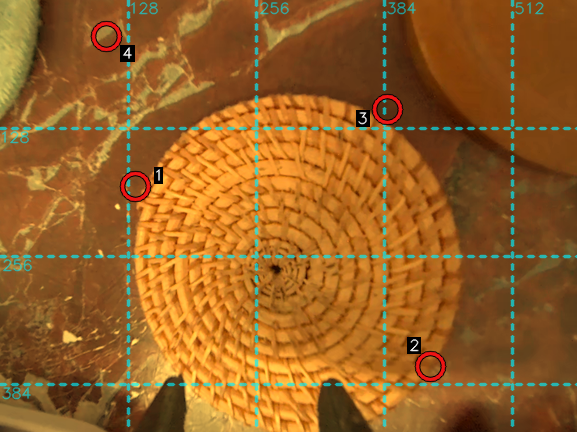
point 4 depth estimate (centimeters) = 11.8
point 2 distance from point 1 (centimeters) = 11.4
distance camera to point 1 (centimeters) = 12.5
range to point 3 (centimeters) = 11.4
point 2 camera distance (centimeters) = 12.2
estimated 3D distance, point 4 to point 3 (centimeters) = 10.0
